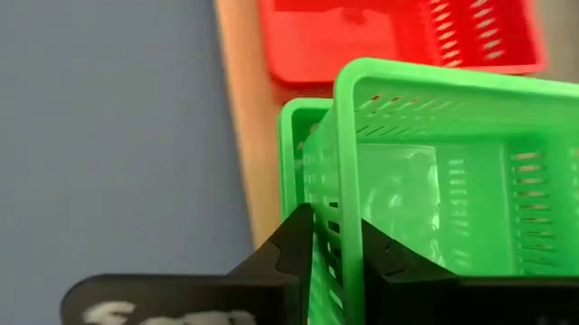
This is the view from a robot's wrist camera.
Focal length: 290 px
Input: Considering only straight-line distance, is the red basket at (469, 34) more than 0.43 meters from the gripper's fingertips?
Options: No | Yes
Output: No
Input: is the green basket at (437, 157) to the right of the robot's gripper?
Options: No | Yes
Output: Yes
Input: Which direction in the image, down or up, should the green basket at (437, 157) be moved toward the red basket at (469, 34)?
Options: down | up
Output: up
